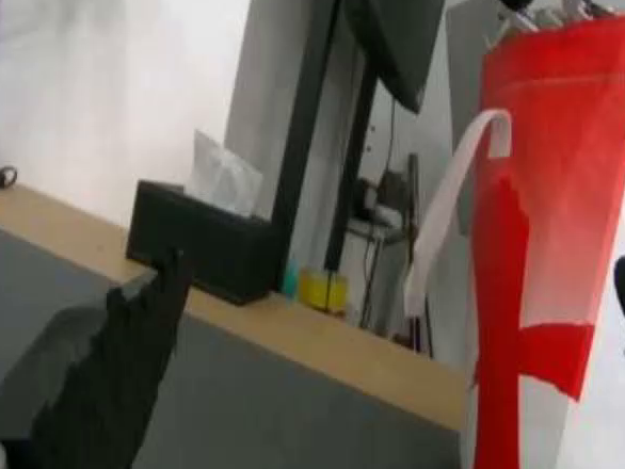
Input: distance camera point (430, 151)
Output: ~285.7cm.
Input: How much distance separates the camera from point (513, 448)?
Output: ~26.4cm.
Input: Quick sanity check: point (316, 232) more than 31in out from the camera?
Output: Yes.
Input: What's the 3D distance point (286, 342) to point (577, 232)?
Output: ~49.2cm.
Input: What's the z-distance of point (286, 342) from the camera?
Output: ~70.0cm.
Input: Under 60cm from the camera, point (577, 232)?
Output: Yes.
